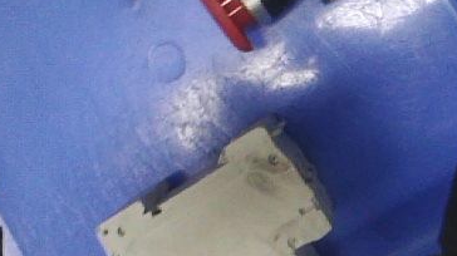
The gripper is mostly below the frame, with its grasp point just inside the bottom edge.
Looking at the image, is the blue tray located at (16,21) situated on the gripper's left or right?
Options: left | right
left

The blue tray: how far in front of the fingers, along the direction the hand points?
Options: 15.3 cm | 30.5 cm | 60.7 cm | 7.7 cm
15.3 cm

